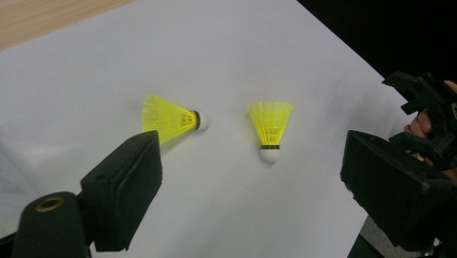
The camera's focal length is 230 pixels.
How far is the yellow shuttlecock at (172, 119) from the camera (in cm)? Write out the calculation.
Real size ≈ 4.8 cm
Edge pixels: (164, 142), (178, 105)
Size in the image = √((178 - 164)² + (142 - 105)²) = 40 px
Distance from the camera = focal length × real size / size in the image = 230 × 4.8 / 40 = 27.6 cm
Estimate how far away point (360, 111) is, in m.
0.43
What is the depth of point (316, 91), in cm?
41.6
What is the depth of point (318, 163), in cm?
35.8
